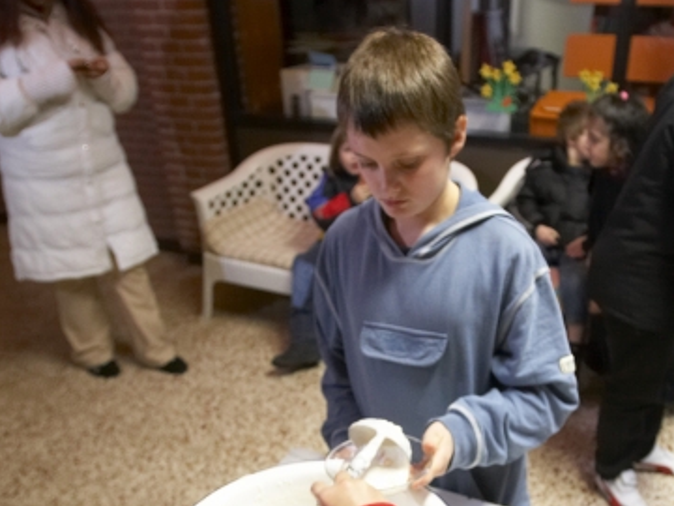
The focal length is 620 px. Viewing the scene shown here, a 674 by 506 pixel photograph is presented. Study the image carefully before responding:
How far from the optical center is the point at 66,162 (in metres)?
1.97

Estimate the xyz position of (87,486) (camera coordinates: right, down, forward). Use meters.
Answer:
(-0.77, 0.72, 1.90)

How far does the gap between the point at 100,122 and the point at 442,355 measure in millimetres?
1628

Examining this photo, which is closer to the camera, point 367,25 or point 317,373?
point 317,373

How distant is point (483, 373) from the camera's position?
2.78 ft

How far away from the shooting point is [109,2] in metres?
3.06

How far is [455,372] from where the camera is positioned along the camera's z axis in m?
0.84

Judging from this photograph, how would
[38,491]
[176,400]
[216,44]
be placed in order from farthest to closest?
[216,44], [176,400], [38,491]

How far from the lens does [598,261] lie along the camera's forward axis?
154 cm

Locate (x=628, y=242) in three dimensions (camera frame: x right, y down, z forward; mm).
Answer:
(687, -23, 1448)

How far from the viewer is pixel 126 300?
228 cm

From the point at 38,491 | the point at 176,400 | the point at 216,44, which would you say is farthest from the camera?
the point at 216,44

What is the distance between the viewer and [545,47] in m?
2.62

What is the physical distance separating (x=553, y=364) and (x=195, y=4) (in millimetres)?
2474

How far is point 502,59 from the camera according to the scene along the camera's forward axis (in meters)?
2.69

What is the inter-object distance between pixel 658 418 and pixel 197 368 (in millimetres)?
1625

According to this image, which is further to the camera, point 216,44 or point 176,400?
point 216,44

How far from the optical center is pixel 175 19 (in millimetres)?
2780

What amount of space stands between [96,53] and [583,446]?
6.50 feet

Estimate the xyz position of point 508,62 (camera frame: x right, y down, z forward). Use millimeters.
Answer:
(704, -779, 2549)

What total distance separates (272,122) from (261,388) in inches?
51.4

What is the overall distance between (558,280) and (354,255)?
1.41 m

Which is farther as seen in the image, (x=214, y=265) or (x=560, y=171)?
(x=214, y=265)
